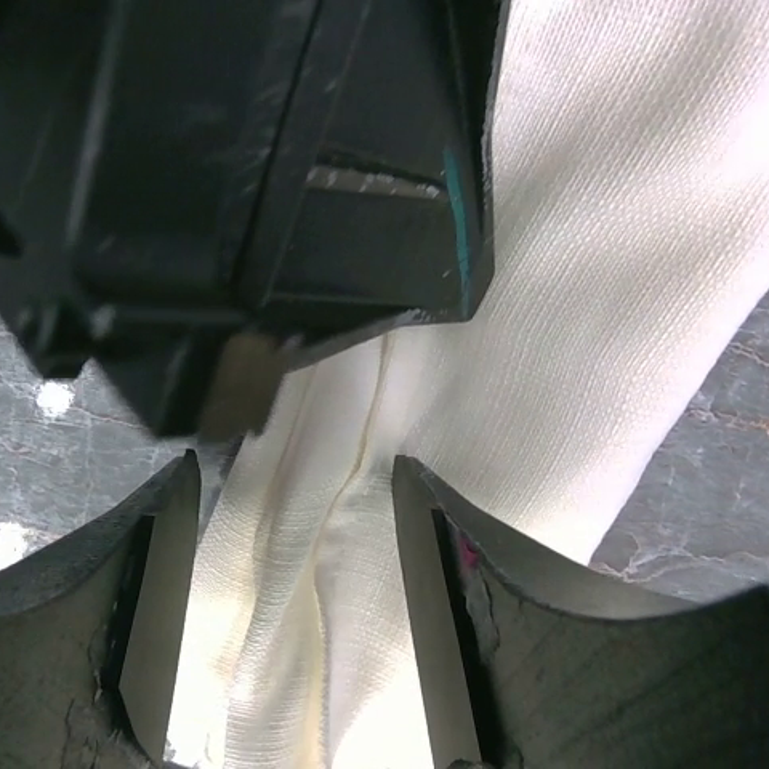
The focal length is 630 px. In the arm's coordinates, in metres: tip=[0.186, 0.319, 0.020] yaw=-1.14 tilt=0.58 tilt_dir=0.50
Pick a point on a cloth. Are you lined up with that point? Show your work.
Cloth: at (656, 135)
Spot straight below the gripper: (295, 472)
Offset right in the picture ~ 0.070 m
Offset up in the picture ~ 0.074 m
Picture right, in the arm's axes = (cos(yaw), sin(yaw)) = (cos(-1.14), sin(-1.14)) = (0.418, -0.909)
Picture up, in the arm's axes = (-sin(yaw), cos(yaw)) = (0.909, 0.418)
Move = offset right * picture right + offset up * picture up = 0.070 * (0.418, -0.909) + 0.074 * (0.909, 0.418) = (0.097, -0.033) m
Target = tip + move = (0.186, 0.319) + (0.097, -0.033) = (0.283, 0.286) m
Length of the move = sqrt(0.097**2 + (-0.033)**2) = 0.102 m
Lined up (within 0.02 m)? 0.102 >= 0.02, so no
